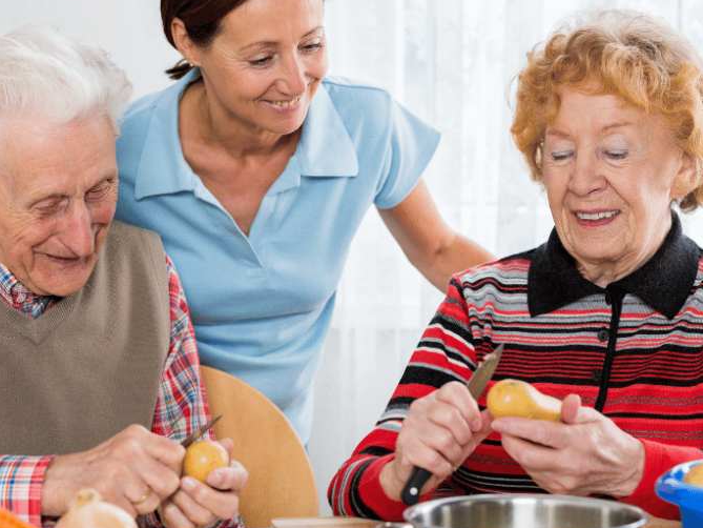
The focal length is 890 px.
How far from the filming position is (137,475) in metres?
1.13

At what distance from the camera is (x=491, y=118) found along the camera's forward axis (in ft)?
8.83

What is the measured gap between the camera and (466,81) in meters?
2.69

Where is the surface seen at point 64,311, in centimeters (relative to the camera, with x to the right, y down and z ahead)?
(-47, 8, 145)

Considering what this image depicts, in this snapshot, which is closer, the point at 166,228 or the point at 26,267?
the point at 26,267

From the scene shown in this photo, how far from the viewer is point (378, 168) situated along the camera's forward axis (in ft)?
6.21

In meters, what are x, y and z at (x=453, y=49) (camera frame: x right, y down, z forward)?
(0.31, -0.64, 2.67)

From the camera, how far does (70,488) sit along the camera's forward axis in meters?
1.14

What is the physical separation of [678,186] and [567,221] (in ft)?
0.60

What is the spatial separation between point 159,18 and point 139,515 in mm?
1814

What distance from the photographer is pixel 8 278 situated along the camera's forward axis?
1416 millimetres

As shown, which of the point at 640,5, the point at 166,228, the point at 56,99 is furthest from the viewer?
the point at 640,5

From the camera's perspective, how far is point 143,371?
1.47 meters

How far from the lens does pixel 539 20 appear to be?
264 cm

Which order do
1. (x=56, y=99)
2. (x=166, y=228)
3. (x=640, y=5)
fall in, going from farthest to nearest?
(x=640, y=5) → (x=166, y=228) → (x=56, y=99)

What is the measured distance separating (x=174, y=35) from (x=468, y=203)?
4.13ft

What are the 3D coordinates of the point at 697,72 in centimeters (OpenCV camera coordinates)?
(52, -29, 134)

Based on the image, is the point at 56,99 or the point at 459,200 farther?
the point at 459,200

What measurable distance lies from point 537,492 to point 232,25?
959 mm

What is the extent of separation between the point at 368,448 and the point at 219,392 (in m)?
0.33

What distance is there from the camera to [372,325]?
2.76 meters

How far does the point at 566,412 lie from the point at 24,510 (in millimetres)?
688
